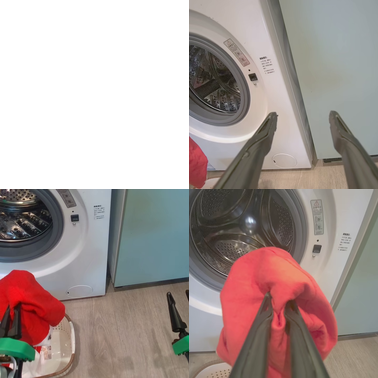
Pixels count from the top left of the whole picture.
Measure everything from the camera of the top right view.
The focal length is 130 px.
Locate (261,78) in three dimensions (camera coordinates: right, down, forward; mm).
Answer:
(-64, -47, 404)

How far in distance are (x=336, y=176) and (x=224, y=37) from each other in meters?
0.655

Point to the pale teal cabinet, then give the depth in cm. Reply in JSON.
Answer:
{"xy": [357, 65], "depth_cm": 31.8}

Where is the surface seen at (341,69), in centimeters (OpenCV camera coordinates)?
(15.8, -6.7, 33.1)

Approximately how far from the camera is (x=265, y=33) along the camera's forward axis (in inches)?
12.71

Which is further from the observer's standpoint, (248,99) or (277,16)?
(248,99)

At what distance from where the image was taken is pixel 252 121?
1.674 ft

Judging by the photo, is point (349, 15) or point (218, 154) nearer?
point (349, 15)

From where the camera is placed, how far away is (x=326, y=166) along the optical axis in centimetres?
57.1

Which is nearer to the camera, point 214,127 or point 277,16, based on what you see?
point 277,16

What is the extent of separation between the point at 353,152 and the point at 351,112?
0.373 metres

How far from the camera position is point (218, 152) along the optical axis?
0.632 meters

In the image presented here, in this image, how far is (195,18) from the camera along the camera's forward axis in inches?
14.05

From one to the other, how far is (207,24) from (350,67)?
39.3 cm

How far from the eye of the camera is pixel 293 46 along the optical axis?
0.328m

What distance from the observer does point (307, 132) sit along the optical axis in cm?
48.9

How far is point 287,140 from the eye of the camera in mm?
497

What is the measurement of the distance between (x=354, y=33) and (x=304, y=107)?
260mm
